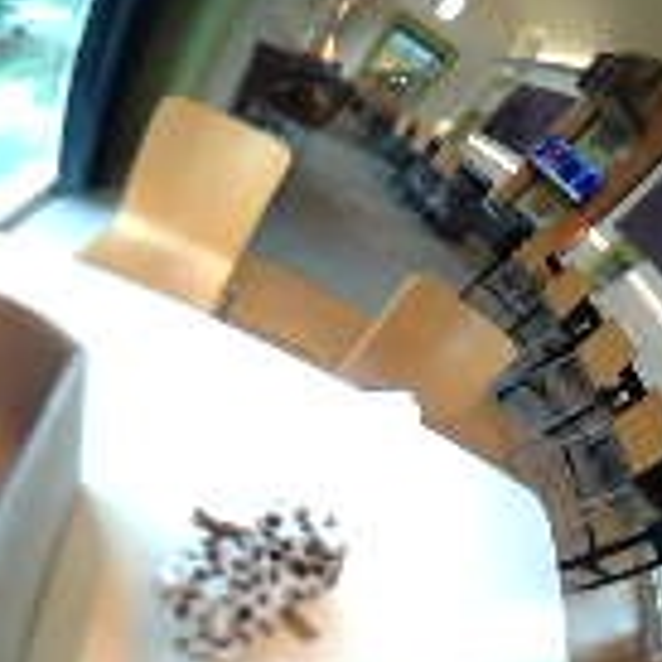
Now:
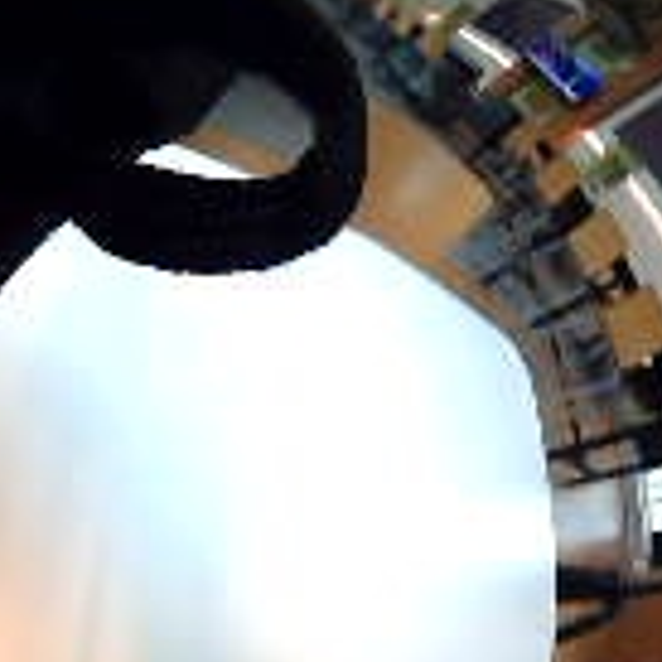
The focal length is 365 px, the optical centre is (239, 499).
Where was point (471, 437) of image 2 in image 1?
[496, 612]
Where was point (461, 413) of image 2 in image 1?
[489, 594]
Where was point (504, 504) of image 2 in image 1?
[518, 659]
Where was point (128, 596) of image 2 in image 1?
out of view
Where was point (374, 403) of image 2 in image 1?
[431, 605]
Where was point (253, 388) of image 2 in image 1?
[357, 611]
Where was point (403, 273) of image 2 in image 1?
[451, 478]
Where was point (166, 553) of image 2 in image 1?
out of view
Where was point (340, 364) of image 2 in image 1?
[410, 579]
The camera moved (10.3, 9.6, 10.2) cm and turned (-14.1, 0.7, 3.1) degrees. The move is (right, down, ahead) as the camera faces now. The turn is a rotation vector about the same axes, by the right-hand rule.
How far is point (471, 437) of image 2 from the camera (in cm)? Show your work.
Match in image 1: (496, 612)
Lens distortion: too large to triangulate
Depth by eye ~ 34.7 cm
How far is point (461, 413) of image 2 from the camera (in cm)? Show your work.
Match in image 1: (489, 594)
Lens distortion: too large to triangulate
Depth by eye ~ 34.5 cm
